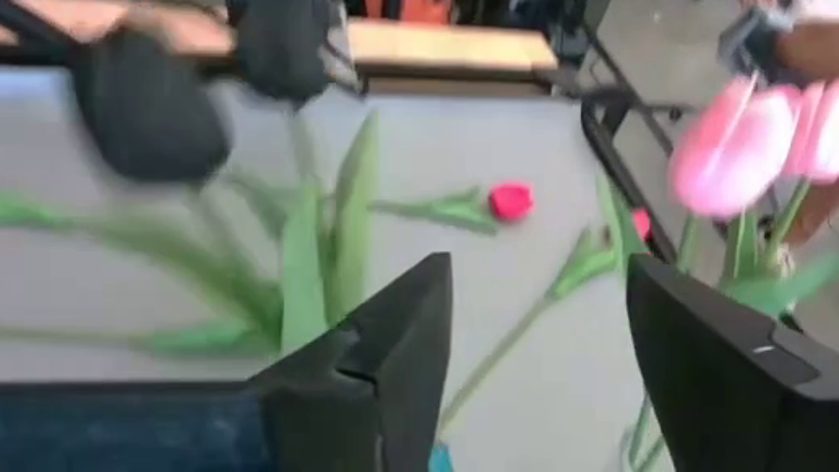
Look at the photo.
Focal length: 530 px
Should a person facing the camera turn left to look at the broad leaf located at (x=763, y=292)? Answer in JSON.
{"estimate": "yes"}
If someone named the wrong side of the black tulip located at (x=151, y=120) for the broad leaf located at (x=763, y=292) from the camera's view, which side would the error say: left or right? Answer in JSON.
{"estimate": "left"}
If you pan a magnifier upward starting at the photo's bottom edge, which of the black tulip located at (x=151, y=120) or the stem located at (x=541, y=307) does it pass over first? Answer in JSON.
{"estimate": "the stem"}
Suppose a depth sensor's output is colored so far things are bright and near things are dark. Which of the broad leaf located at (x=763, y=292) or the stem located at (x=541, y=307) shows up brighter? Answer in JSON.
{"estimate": "the stem"}
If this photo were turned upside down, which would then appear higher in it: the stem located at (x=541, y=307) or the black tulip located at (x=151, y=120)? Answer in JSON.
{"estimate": "the stem"}
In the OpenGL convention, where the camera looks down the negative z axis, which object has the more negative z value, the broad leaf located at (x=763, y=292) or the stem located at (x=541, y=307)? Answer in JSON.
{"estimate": "the stem"}
